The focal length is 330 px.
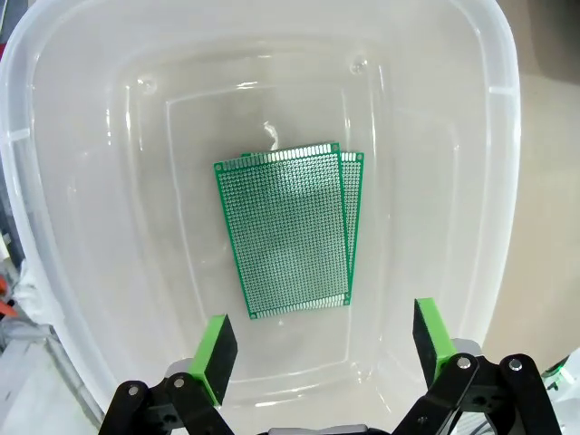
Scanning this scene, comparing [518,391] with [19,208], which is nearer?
[518,391]

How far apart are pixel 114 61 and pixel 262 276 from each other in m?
0.177

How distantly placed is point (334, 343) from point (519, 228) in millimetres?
214

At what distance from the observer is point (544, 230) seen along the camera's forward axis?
0.282m

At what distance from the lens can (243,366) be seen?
264 mm

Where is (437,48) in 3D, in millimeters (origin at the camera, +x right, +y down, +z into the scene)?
(76, -90, 142)

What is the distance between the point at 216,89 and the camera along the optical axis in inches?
7.30

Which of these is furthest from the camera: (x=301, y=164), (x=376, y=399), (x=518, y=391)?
(x=376, y=399)

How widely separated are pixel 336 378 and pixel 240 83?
0.266 m

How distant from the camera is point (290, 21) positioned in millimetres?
179

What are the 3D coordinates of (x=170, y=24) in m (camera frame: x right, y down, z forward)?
(-0.072, -0.119, 0.164)

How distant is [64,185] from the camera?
0.126 m

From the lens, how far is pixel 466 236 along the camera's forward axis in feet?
0.528

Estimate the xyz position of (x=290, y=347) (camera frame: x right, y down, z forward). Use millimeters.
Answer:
(0, 106, 265)

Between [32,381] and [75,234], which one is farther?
[32,381]

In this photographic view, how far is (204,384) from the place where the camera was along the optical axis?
0.322 feet

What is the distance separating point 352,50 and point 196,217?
5.93 inches

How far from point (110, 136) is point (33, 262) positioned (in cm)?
10.8

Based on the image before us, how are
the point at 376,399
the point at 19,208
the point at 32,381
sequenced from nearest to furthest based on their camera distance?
the point at 19,208
the point at 376,399
the point at 32,381

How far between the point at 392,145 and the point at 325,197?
0.059 metres

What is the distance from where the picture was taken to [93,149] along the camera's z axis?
16.8 centimetres

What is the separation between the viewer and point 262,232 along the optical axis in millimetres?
223

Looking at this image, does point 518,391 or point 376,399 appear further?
point 376,399
